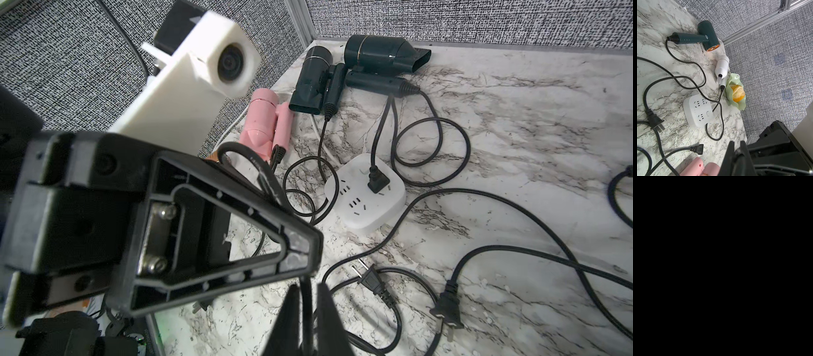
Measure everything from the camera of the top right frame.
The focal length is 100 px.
Determine the axial distance between the fingertips and the white power strip @ [698, 110]. Answer in a sentence.
Answer: Only counting the approach direction, the white power strip @ [698, 110] is forward of the fingertip plane by 7.4 inches.
Does the white power strip @ [698, 110] lie left or right of the jaws? Answer in a sentence.
Answer: To bring the tool in line with the white power strip @ [698, 110], nudge it left.
